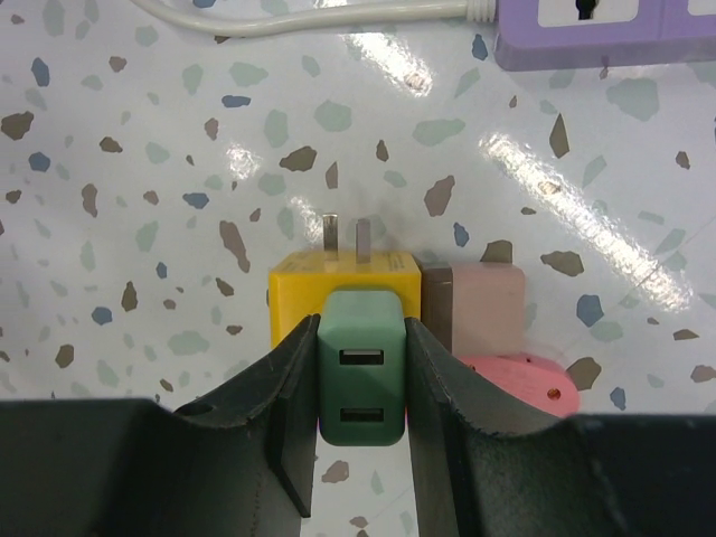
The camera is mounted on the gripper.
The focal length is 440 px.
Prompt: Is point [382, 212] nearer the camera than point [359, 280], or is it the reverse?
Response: point [359, 280]

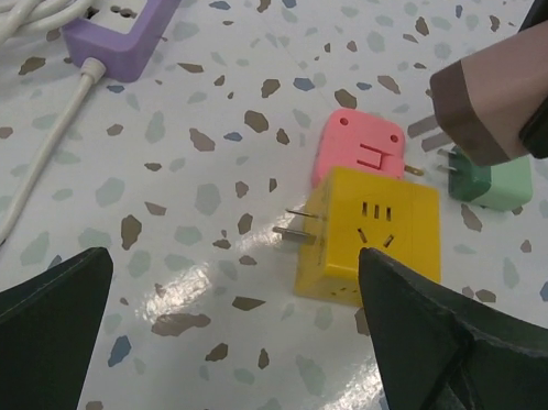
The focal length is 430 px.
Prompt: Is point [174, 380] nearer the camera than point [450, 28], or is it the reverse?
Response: point [174, 380]

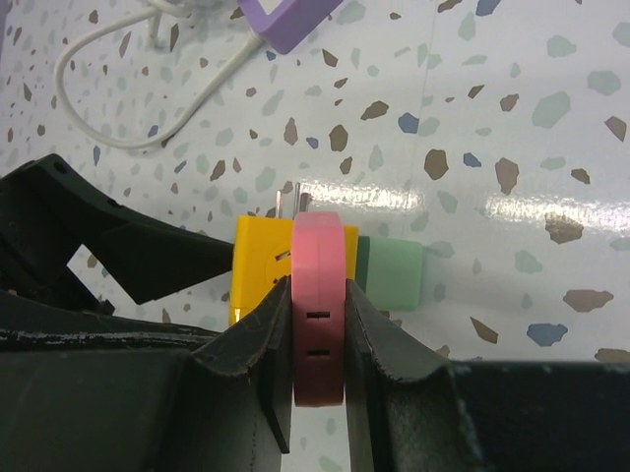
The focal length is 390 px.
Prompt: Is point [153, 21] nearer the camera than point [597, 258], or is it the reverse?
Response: point [597, 258]

